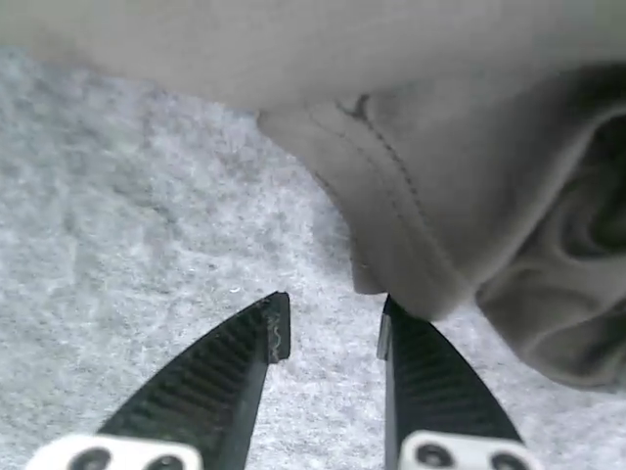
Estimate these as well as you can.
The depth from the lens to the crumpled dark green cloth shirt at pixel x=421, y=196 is 117mm.
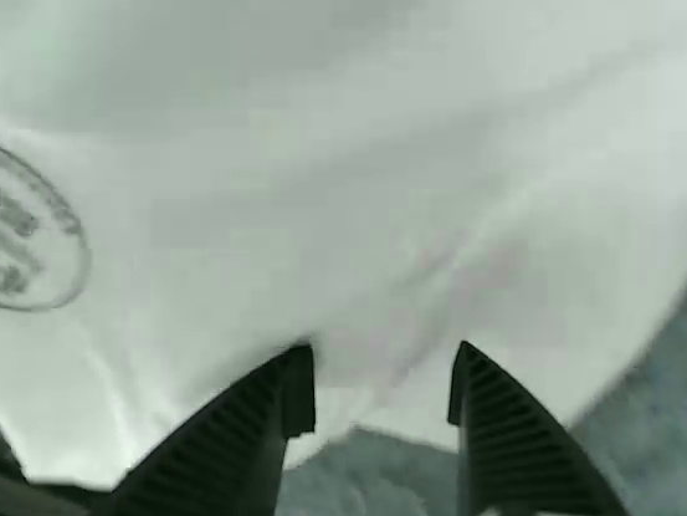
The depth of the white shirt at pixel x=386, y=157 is 142mm.
